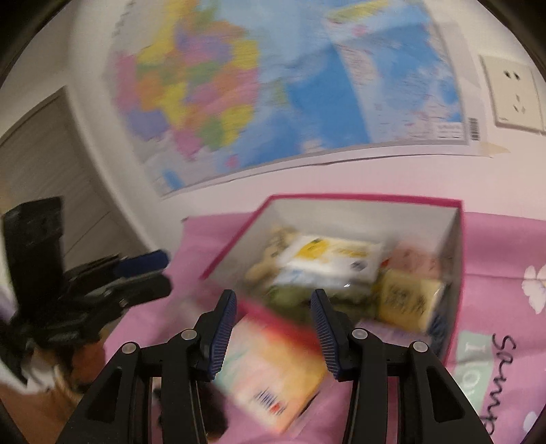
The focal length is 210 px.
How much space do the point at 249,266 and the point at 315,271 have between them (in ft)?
0.375

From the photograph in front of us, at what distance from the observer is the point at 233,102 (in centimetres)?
29.5

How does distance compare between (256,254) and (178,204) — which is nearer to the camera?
(256,254)

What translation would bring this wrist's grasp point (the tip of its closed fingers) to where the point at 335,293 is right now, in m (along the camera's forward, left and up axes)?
(0.078, -0.061, -0.020)

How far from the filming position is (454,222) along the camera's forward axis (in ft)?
0.558

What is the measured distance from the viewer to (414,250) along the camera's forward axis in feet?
0.723

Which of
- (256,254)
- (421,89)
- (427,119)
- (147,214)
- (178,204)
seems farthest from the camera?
(147,214)

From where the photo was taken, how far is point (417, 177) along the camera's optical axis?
22.4 cm

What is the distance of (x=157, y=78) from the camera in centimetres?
32.3

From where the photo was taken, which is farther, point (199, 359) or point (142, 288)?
point (142, 288)

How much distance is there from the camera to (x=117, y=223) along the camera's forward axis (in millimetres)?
1120

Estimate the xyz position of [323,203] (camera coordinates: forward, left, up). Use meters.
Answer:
(0.284, -0.067, 0.048)

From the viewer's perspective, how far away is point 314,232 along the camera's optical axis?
1.111 feet

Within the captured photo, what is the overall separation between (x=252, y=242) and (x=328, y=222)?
0.389 ft

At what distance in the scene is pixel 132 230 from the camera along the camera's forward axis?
121.5 cm

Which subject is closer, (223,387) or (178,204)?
(223,387)

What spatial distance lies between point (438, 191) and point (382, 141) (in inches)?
4.04

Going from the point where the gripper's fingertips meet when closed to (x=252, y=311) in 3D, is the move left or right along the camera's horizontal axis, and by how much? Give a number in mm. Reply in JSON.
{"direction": "left", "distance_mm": 24}

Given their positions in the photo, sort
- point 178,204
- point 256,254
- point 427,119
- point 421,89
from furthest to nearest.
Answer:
1. point 178,204
2. point 256,254
3. point 427,119
4. point 421,89

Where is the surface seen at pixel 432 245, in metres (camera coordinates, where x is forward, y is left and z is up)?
(0.213, -0.200, -0.009)

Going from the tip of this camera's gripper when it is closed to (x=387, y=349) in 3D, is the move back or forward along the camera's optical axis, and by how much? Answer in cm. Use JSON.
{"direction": "back", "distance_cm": 6.3}

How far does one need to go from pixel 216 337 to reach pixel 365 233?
253mm

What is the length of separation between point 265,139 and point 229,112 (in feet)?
0.286

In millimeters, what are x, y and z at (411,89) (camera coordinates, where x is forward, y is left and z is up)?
(155, -154, 169)

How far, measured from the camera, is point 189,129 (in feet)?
1.286

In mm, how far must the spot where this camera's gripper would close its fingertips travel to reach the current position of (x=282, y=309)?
100

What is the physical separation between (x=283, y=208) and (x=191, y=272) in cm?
27.8
